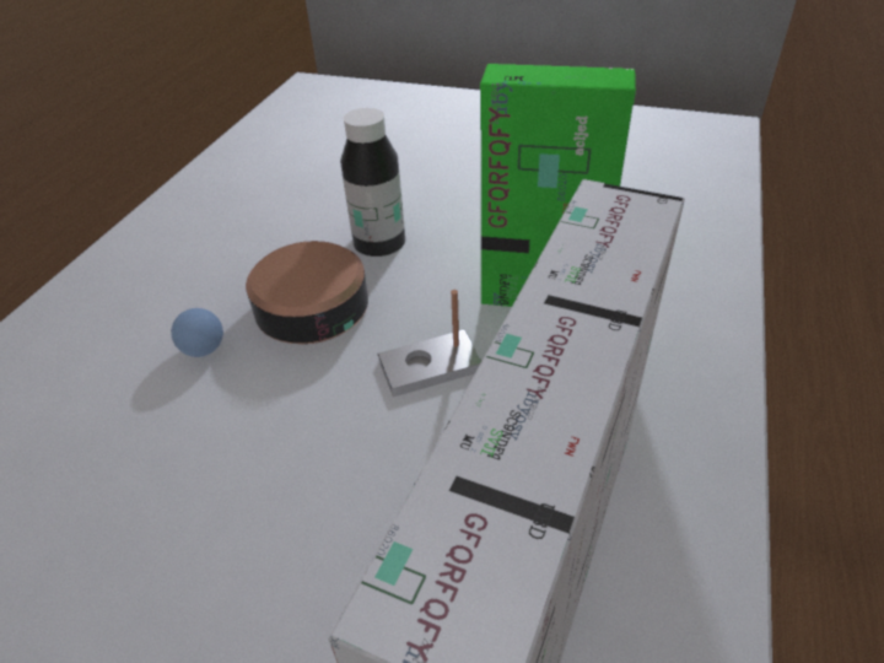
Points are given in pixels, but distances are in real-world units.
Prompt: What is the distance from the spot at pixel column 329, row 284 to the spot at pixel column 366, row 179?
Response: 8.9 centimeters.

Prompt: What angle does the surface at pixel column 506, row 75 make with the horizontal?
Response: 0°.

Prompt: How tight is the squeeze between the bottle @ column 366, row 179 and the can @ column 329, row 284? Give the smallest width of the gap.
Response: 3.2 centimeters.

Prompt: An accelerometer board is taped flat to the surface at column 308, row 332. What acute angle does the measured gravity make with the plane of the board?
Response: 0°.

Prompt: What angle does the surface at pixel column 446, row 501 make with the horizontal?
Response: 0°.

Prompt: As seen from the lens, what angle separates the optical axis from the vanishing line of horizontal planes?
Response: 43°.

